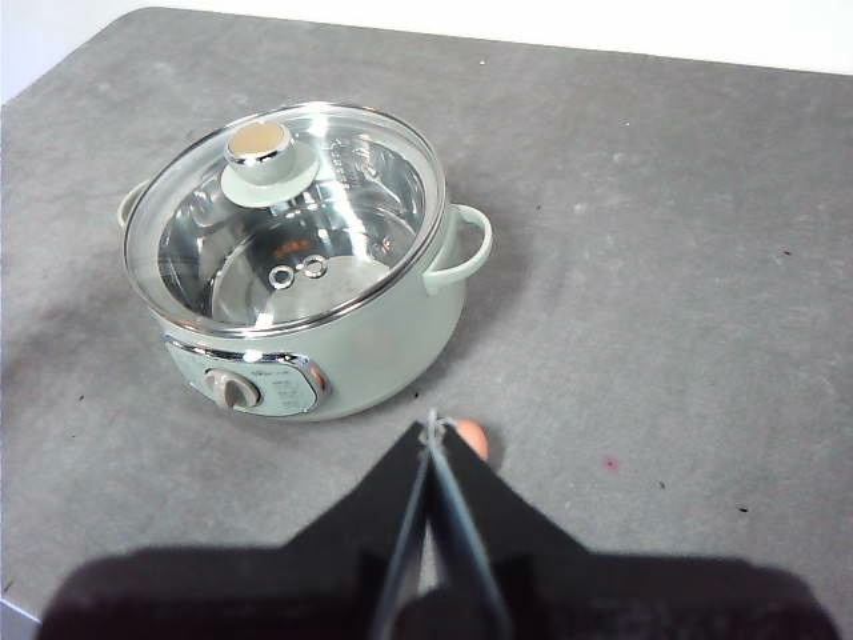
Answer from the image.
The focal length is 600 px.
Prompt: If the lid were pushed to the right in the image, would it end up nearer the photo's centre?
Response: Yes.

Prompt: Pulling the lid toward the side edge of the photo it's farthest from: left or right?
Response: Right.

